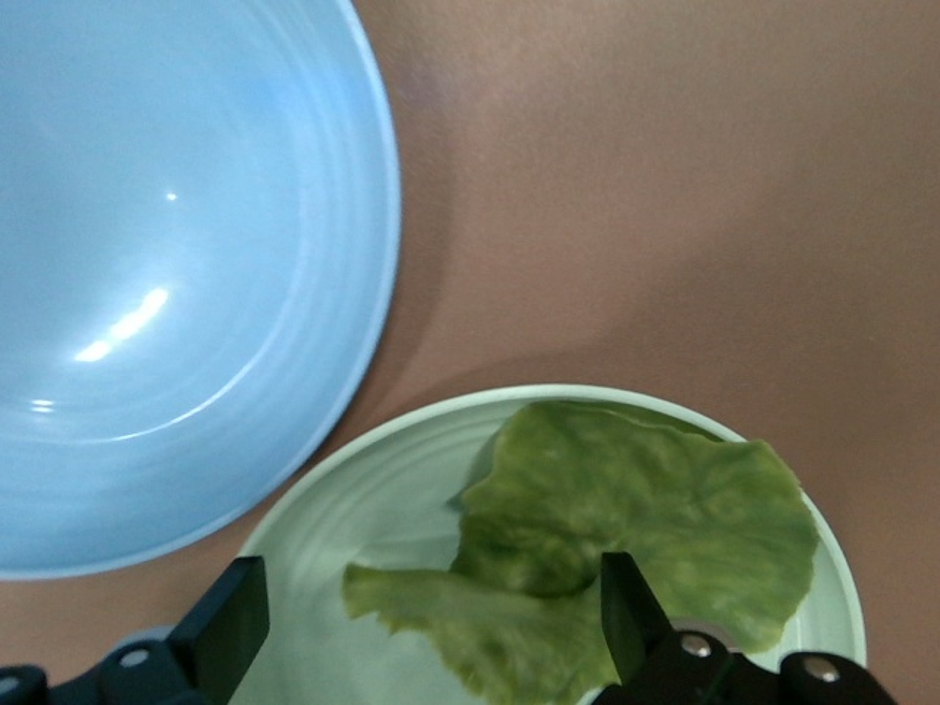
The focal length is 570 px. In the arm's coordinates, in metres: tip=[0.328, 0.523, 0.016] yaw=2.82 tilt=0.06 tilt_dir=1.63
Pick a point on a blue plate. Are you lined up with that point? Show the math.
Blue plate: pixel (200, 194)
Going straight down, the gripper lands at: (436, 544)
Error right in the picture ≈ -0.064 m
Error up in the picture ≈ 0.105 m
Picture right, in the arm's axes = (cos(yaw), sin(yaw)) = (cos(2.82), sin(2.82)) = (-0.949, 0.316)
Picture up, in the arm's axes = (-sin(yaw), cos(yaw)) = (-0.316, -0.949)
Move = error right × picture right + error up × picture up = -0.064 × (-0.949, 0.316) + 0.105 × (-0.316, -0.949) = (0.028, -0.120) m
Goal = tip + move = (0.328, 0.523) + (0.028, -0.120) = (0.356, 0.403) m
Distance to move = √(0.028² + (-0.120)²) = 0.123 m
Lined up (within 0.02 m)? 0.123 ≥ 0.02, so no
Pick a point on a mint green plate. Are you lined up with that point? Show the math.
Mint green plate: pixel (370, 505)
Going straight down, the gripper lands at: (436, 544)
Error right in the picture ≈ -0.020 m
Error up in the picture ≈ 0.015 m
Picture right, in the arm's axes = (cos(yaw), sin(yaw)) = (cos(2.82), sin(2.82)) = (-0.949, 0.316)
Picture up, in the arm's axes = (-sin(yaw), cos(yaw)) = (-0.316, -0.949)
Move = error right × picture right + error up × picture up = -0.020 × (-0.949, 0.316) + 0.015 × (-0.316, -0.949) = (0.014, -0.021) m
Goal = tip + move = (0.328, 0.523) + (0.014, -0.021) = (0.342, 0.502) m
Distance to move = √(0.014² + (-0.021)²) = 0.025 m
Lined up (within 0.02 m)? 0.025 ≥ 0.02, so no
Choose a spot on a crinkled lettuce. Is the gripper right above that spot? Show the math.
Crinkled lettuce: pixel (589, 478)
Going straight down, the gripper lands at: (436, 544)
Error right in the picture ≈ 0.044 m
Error up in the picture ≈ 0.023 m
Picture right, in the arm's axes = (cos(yaw), sin(yaw)) = (cos(2.82), sin(2.82)) = (-0.949, 0.316)
Picture up, in the arm's axes = (-sin(yaw), cos(yaw)) = (-0.316, -0.949)
Move = error right × picture right + error up × picture up = 0.044 × (-0.949, 0.316) + 0.023 × (-0.316, -0.949) = (-0.049, -0.008) m
Goal = tip + move = (0.328, 0.523) + (-0.049, -0.008) = (0.279, 0.515) m
Distance to move = √((-0.049)² + (-0.008)²) = 0.050 m
Lined up (within 0.02 m)? 0.050 ≥ 0.02, so no
